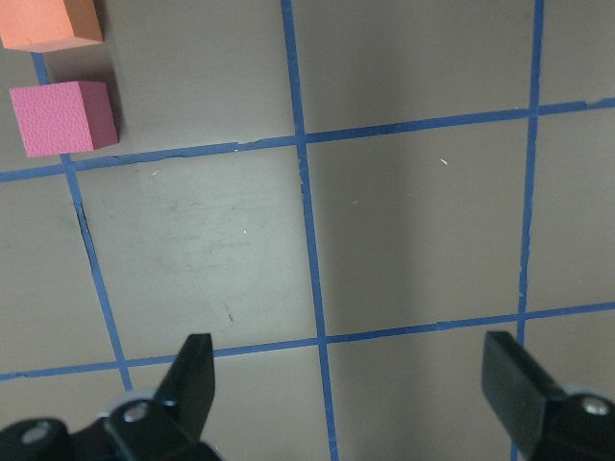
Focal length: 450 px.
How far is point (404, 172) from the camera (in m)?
0.47
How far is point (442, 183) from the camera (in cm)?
48.0
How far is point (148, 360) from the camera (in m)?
0.53
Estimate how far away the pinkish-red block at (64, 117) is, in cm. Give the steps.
Actual size ≈ 6.0 cm
Endpoints: (60, 82), (68, 153)
Apparent size = √((68 - 60)² + (153 - 82)²) = 71 px
Distance = focal length × actual size / apparent size = 450 × 6.0 / 71 = 38.0 cm
